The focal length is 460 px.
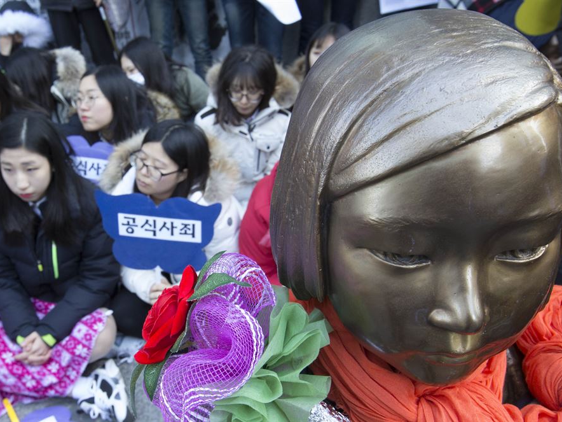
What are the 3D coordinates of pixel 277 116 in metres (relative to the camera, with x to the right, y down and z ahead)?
(-0.02, -0.58, 2.81)

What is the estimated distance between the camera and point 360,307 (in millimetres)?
699

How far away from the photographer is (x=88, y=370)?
7.00 ft

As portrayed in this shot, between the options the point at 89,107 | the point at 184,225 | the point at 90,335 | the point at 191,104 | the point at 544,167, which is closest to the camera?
the point at 544,167

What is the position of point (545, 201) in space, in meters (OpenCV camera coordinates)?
(0.35, -0.01, 0.61)

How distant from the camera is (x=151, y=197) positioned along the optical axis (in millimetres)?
2173

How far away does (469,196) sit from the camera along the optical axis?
59 centimetres

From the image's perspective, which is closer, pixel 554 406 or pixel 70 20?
pixel 554 406

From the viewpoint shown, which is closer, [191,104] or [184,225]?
[184,225]

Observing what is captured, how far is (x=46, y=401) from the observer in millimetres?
1998

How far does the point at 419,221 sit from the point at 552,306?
2.12 feet

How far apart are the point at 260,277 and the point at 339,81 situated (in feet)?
1.20

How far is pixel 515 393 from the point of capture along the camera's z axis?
1.03 metres

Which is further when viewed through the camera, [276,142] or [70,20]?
[70,20]

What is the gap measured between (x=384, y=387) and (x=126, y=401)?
1.46 m

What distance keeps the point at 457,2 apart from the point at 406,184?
8.31ft

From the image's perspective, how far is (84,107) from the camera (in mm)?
2710

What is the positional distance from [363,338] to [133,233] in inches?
47.0

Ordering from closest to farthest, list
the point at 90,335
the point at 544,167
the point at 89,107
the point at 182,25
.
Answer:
the point at 544,167
the point at 90,335
the point at 89,107
the point at 182,25

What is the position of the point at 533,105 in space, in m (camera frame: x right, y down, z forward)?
(0.32, -0.13, 0.59)

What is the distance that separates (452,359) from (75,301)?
5.90 feet

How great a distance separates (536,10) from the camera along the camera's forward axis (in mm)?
1822

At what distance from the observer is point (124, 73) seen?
9.35ft
